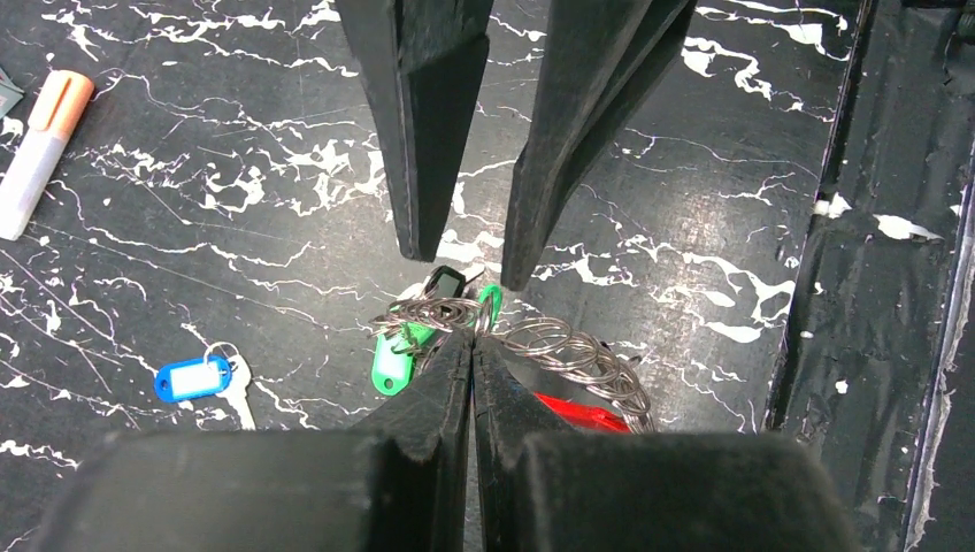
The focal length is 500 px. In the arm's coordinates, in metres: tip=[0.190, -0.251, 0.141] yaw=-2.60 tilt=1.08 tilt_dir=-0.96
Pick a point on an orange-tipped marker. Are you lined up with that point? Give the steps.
Orange-tipped marker: pixel (66, 92)
Where the gripper would land if it went straight down: (499, 358)
Offset right in the image ≈ -0.284 m
Offset up in the image ≈ 0.171 m
Image right, in the arm's axes = (cos(yaw), sin(yaw)) = (cos(-2.60), sin(-2.60)) = (-0.857, -0.516)
Image up, in the arm's axes = (-sin(yaw), cos(yaw)) = (0.516, -0.857)
Move = offset right × image right + offset up × image up = -0.284 × (-0.857, -0.516) + 0.171 × (0.516, -0.857) = (0.332, 0.000) m
Goal = tip + move = (0.190, -0.251) + (0.332, 0.000) = (0.522, -0.251) m
Length of the move = √(0.332² + 0.000²) = 0.332 m
Lined up (within 0.02 m)? 0.332 ≥ 0.02, so no
